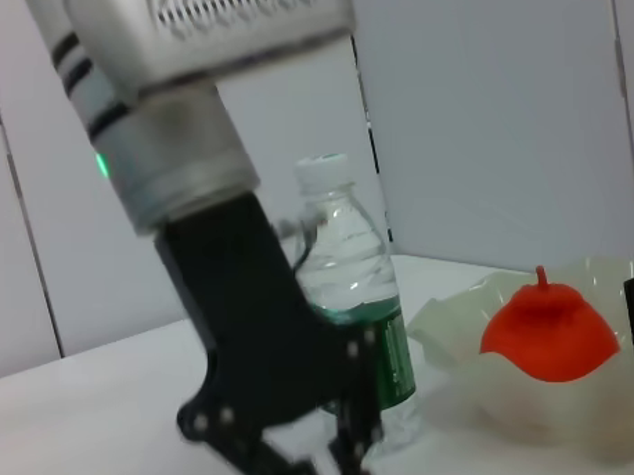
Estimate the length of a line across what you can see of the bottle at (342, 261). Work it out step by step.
Actual size ≈ 17.8 cm
Edge pixels: (301, 161), (415, 437)
Size in the image = √((415 - 301)² + (437 - 161)²) = 299 px
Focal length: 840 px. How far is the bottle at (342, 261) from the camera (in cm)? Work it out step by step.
Distance from the camera = focal length × actual size / size in the image = 840 × 17.8 / 299 = 50.0 cm
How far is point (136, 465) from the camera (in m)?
0.555
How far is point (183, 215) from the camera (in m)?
0.339
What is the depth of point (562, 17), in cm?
72.8
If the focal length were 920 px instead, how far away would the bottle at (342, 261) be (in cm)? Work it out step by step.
Distance from the camera = focal length × actual size / size in the image = 920 × 17.8 / 299 = 54.8 cm
